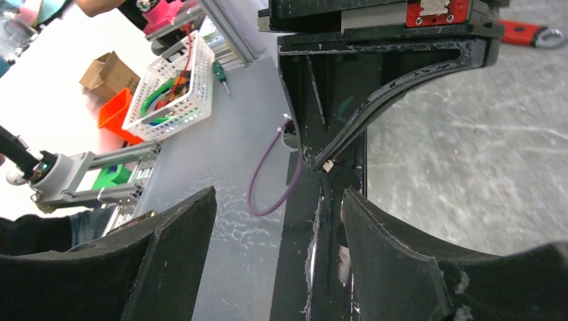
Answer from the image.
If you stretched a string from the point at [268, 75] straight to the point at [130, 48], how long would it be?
2659 mm

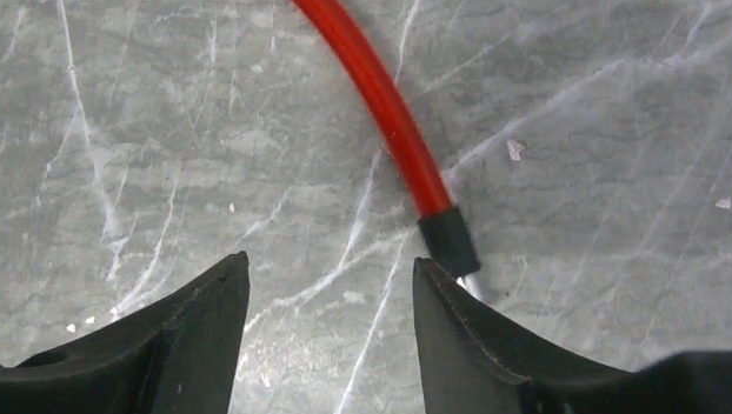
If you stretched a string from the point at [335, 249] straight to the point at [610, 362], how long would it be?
115 mm

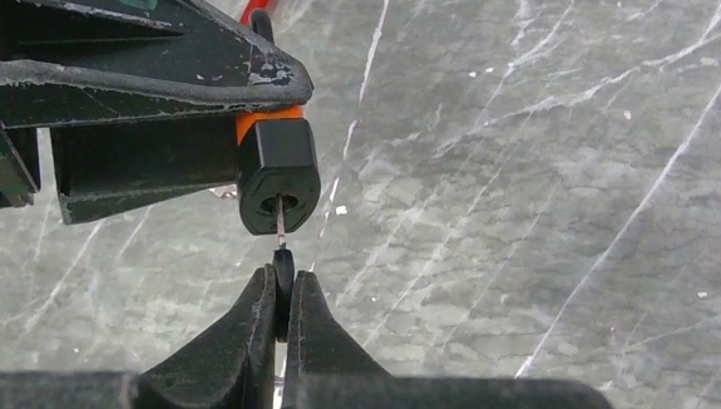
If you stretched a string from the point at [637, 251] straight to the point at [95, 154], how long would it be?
280 mm

